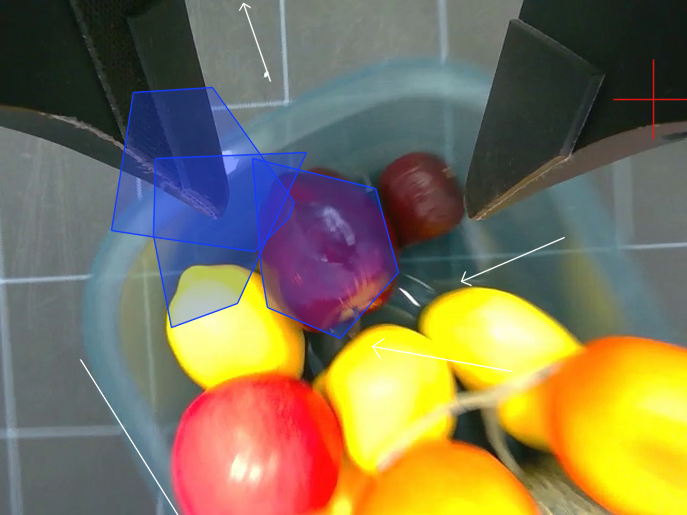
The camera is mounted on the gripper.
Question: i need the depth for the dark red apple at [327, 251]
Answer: 20.9cm.

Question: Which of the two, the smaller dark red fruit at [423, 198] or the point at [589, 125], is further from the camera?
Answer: The smaller dark red fruit at [423, 198].

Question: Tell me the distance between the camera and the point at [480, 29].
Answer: 27.0cm.

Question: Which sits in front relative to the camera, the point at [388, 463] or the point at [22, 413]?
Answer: The point at [388, 463].

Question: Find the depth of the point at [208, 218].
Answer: 28.3cm.

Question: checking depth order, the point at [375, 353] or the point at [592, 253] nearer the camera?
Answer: The point at [375, 353].

